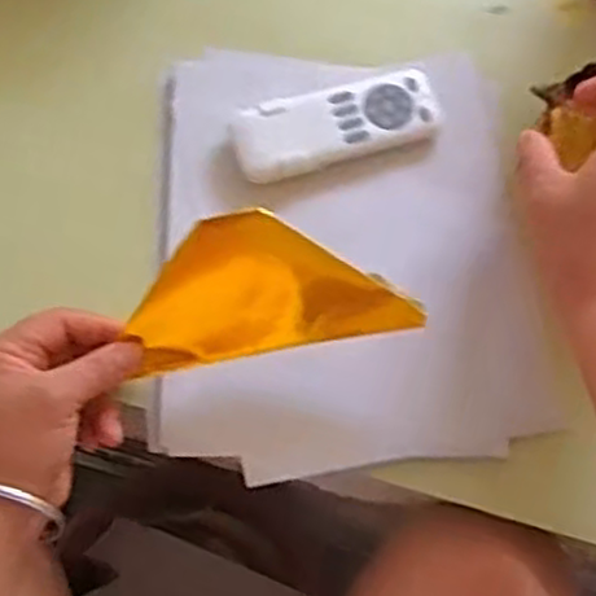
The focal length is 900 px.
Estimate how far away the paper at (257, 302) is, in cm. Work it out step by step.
Edge pixels: (133, 373), (425, 321)
True size across the line of sight ~ 15.8 cm
Size in pixels = sqrt((425 - 133)**2 + (373 - 321)**2) = 297 px
Depth = focal length * true size / size in pixels = 900 * 15.8 / 297 = 47.9 cm
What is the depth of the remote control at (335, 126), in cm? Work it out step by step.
Edge pixels: (233, 152), (437, 100)
True size across the line of sight ~ 12.6 cm
Size in pixels = sqrt((437 - 233)**2 + (152 - 100)**2) = 211 px
Depth = focal length * true size / size in pixels = 900 * 12.6 / 211 = 53.7 cm
